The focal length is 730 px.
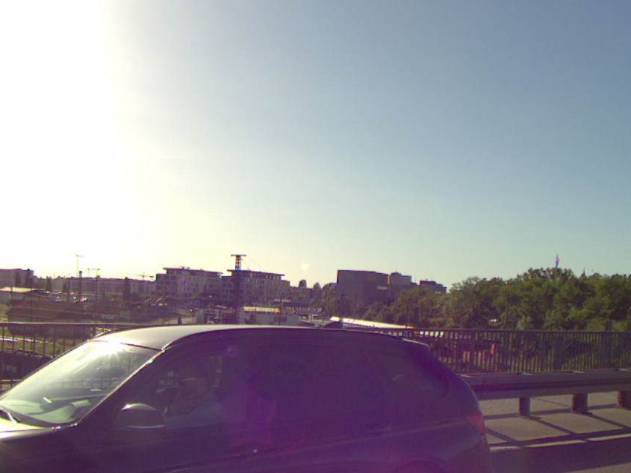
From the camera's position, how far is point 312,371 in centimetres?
457

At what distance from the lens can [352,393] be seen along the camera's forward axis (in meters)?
4.44

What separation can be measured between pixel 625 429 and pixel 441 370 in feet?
21.3

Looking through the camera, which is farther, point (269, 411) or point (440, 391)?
point (440, 391)

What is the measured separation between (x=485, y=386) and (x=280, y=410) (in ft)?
5.78

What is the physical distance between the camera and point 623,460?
8000mm

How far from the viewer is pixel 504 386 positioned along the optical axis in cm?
511

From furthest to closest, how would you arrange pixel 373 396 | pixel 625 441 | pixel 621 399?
pixel 621 399 > pixel 625 441 > pixel 373 396

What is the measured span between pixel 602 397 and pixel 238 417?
406 inches

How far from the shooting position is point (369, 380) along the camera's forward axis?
4366 mm

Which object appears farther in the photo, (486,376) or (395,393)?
(486,376)

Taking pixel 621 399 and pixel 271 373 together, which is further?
pixel 621 399

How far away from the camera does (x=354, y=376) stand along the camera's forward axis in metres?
4.54

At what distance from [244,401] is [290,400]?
0.94 feet

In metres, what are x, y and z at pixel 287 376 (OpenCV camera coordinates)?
(-0.18, 0.82, 4.41)

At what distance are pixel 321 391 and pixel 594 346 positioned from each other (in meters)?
14.7

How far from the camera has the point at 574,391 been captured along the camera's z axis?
38.4 ft

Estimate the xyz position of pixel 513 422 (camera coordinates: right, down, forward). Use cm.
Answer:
(134, 123, 514)

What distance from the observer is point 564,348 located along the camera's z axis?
1662 centimetres

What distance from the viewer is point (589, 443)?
356 inches

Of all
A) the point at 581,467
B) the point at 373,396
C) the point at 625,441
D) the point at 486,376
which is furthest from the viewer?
the point at 625,441

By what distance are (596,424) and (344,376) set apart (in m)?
7.12

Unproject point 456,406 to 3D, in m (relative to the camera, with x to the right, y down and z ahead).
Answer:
(0.88, 1.05, 4.74)
